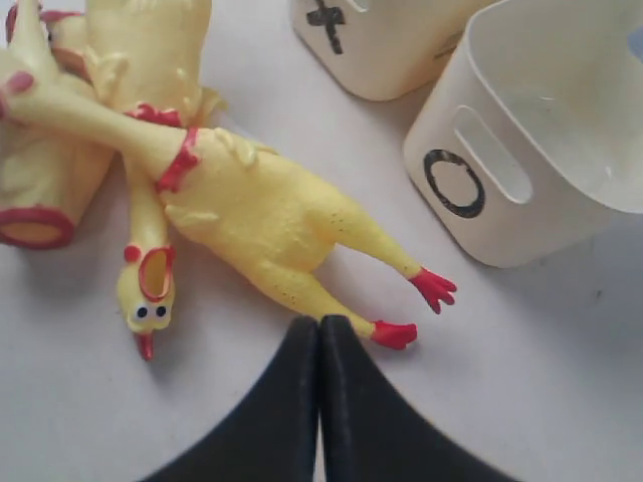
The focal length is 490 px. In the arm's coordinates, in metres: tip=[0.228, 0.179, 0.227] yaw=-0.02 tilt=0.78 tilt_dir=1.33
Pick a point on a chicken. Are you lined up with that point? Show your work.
Chicken: pixel (237, 198)
Going straight down, the gripper lands at: (234, 402)
Offset right in the picture ~ -0.013 m
Offset up in the picture ~ 0.121 m
Picture right, in the arm's axes = (cos(yaw), sin(yaw)) = (cos(-0.02), sin(-0.02)) = (1.000, -0.020)
Picture up, in the arm's axes = (-sin(yaw), cos(yaw)) = (0.020, 1.000)
Move = offset right * picture right + offset up * picture up = -0.013 * (1.000, -0.020) + 0.121 * (0.020, 1.000) = (-0.011, 0.121) m
Goal = tip + move = (0.228, 0.179) + (-0.011, 0.121) = (0.217, 0.300) m
Distance to move = sqrt((-0.011)**2 + 0.121**2) = 0.121 m
Lined up (within 0.02 m)? 0.121 >= 0.02, so no
